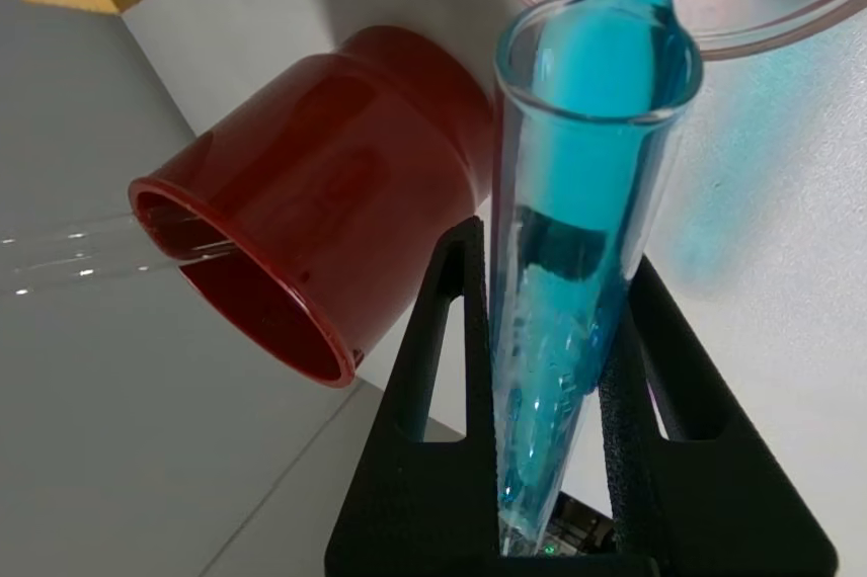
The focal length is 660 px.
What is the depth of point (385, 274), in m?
0.179
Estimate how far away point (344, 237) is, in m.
0.168
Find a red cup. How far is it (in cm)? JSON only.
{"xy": [338, 169], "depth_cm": 17.2}
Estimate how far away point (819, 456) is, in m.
0.239
